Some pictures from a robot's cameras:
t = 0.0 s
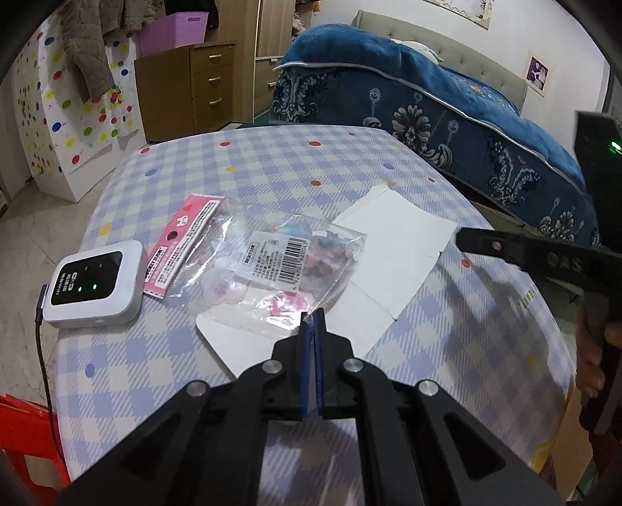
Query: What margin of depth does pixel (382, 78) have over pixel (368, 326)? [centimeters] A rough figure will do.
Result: 23
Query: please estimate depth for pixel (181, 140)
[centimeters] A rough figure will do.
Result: 27
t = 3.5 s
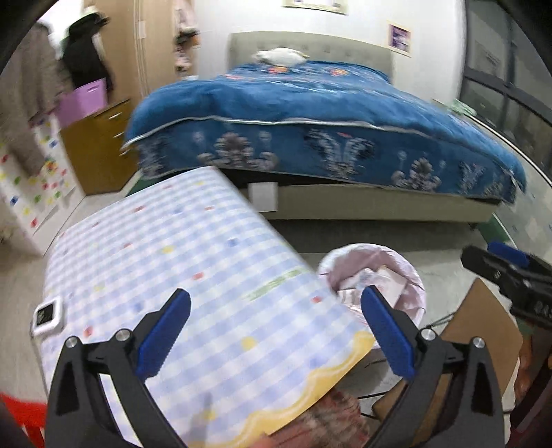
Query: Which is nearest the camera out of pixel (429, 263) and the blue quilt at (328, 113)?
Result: blue quilt at (328, 113)
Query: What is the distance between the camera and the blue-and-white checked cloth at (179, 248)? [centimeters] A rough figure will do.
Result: 30
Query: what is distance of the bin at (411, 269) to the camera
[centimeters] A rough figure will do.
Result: 45
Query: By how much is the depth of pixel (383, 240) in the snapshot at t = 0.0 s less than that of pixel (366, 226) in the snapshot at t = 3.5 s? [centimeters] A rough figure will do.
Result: 77
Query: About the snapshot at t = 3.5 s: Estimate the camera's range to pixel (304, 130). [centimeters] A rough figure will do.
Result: 50
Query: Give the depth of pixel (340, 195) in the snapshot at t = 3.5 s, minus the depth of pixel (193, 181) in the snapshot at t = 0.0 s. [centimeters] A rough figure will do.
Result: 49
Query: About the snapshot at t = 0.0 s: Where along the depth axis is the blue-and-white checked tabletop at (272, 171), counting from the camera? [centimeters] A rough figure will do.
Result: 23
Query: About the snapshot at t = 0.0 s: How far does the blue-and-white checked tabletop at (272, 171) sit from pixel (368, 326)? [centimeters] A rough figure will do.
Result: 17
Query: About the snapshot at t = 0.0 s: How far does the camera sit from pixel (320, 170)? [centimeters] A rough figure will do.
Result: 24
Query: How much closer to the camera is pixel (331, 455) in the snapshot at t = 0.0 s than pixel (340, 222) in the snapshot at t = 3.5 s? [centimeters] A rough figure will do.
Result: 88
